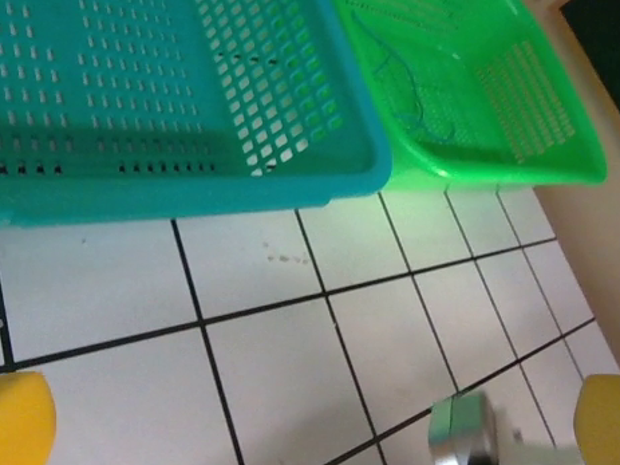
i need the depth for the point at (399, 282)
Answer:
The point at (399, 282) sits about 428 mm away.
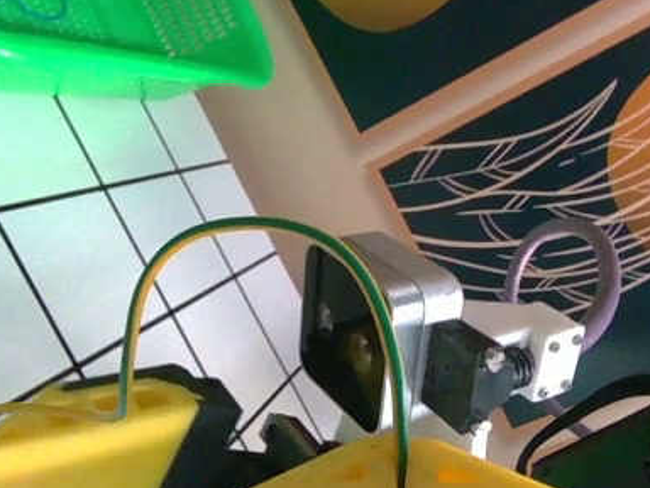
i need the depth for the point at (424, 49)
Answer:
The point at (424, 49) sits about 654 mm away.
